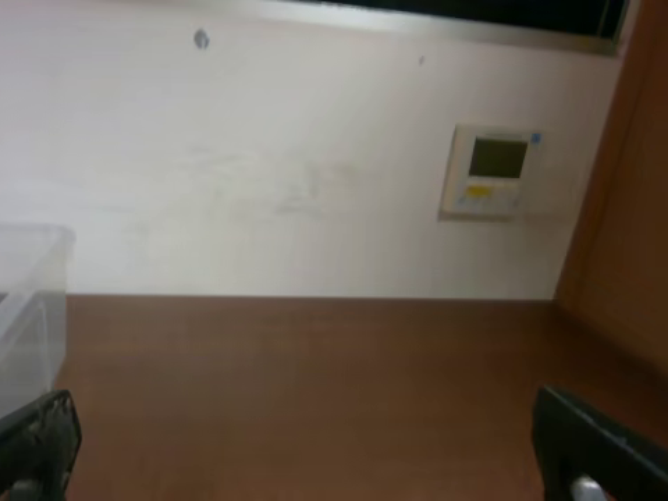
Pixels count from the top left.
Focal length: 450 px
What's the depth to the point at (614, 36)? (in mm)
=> I'd say 638 mm.
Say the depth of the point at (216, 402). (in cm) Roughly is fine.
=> It's 42 cm away.
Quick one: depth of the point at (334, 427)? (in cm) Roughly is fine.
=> Maybe 41 cm.
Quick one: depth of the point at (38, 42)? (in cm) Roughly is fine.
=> The point at (38, 42) sits about 48 cm away.
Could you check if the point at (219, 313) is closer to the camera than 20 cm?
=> no
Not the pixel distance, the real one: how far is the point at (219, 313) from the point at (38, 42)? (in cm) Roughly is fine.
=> Around 38 cm, point to point.
